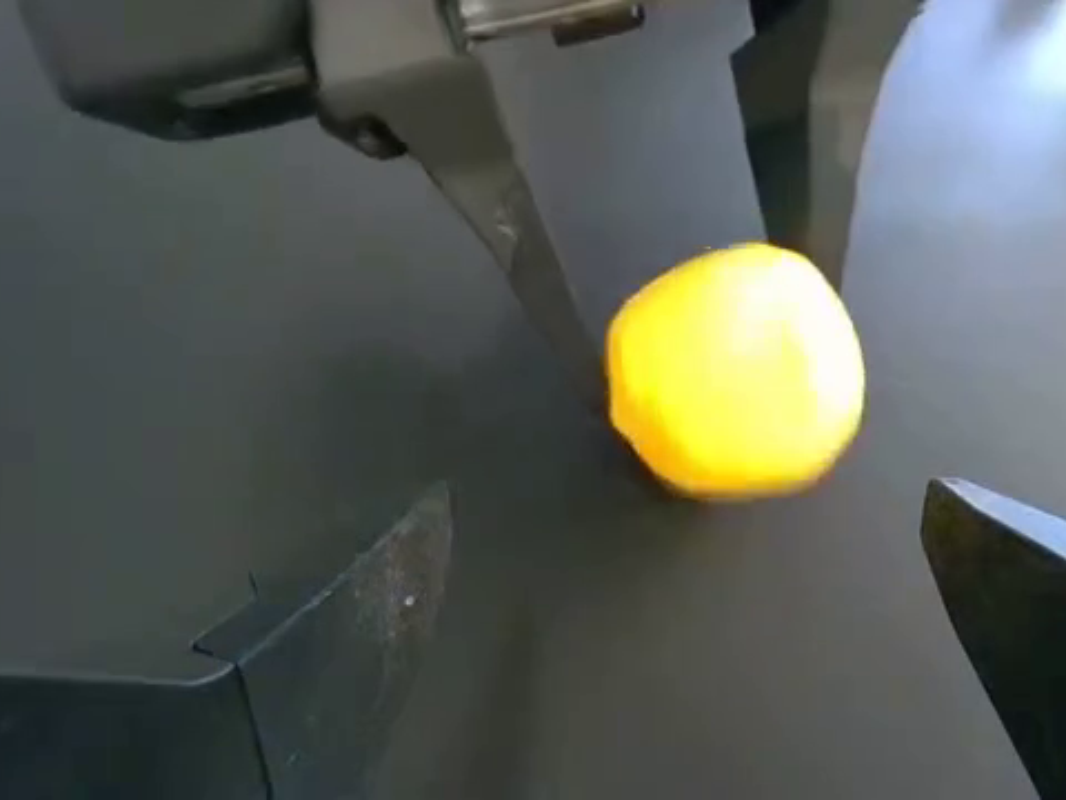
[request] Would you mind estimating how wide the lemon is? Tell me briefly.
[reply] The lemon: about 4.9 centimetres.
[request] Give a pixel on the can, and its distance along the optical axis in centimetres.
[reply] I'd need a view that shows the can, and this one doesn't.
